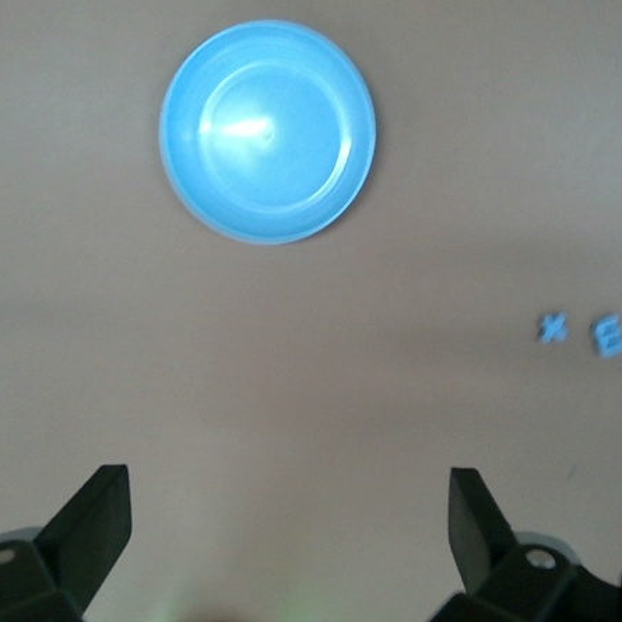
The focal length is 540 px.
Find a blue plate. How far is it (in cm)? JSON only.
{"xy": [267, 115], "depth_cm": 51.8}
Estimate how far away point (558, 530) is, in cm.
61.5
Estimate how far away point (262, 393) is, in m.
0.589
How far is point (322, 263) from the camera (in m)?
0.555
